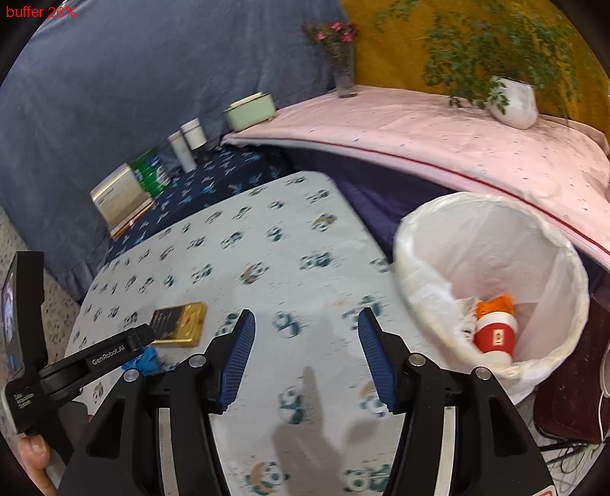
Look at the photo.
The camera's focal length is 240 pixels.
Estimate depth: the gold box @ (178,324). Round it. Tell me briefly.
Roughly 24cm.
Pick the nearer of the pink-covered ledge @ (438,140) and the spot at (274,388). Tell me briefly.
The spot at (274,388) is closest.
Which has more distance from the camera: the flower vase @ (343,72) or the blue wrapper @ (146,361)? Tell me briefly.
The flower vase is the more distant one.
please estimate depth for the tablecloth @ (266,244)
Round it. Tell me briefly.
It's 32cm away.
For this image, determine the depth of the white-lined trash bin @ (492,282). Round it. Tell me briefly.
Roughly 31cm from the viewpoint.
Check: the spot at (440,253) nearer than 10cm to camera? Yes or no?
no
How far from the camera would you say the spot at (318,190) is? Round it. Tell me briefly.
Close to 39cm.
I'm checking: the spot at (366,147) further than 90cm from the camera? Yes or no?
no
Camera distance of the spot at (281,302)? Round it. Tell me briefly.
Somewhere near 24cm.
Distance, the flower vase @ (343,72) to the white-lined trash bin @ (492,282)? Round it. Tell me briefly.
103cm or so.
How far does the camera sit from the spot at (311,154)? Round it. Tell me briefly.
73cm from the camera.
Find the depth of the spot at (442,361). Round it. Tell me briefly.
The camera is 16cm from the spot at (442,361).
